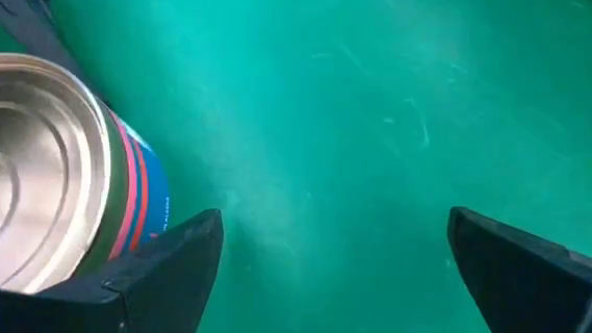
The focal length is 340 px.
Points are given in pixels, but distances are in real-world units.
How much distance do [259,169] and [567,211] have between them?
10.8 cm

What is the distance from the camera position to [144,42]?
152mm

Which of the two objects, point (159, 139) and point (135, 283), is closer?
point (135, 283)

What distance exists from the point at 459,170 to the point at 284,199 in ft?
0.209

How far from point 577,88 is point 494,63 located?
3.1cm

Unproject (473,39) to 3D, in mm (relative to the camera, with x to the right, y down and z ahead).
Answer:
(73, -52, 134)

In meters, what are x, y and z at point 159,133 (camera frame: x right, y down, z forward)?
(-0.055, -0.013, 0.137)

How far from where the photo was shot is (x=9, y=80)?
0.096 meters

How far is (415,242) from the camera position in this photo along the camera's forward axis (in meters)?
0.113

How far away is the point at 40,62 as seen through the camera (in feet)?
0.310

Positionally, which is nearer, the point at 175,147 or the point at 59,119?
the point at 59,119

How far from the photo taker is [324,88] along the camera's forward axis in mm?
135

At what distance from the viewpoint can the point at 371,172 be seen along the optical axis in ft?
0.402

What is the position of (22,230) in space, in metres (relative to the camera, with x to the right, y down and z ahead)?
(-0.068, 0.016, 0.085)

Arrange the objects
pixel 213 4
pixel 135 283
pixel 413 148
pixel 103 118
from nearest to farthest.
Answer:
pixel 135 283 < pixel 103 118 < pixel 413 148 < pixel 213 4

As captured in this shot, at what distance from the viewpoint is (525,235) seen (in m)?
0.081

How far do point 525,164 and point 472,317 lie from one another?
5.6 cm

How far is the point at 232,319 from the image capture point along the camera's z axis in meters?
0.113

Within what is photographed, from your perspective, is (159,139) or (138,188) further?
(159,139)

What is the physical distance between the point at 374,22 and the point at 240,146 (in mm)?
77

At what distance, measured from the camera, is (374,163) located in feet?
0.405

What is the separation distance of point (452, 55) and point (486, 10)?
0.027 metres

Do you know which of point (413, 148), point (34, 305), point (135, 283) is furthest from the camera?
point (413, 148)
